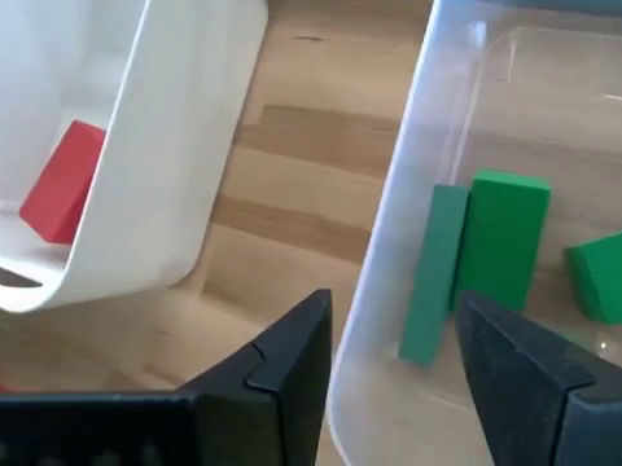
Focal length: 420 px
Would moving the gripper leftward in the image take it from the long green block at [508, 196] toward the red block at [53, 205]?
yes
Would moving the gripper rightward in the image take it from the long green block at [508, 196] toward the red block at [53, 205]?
no
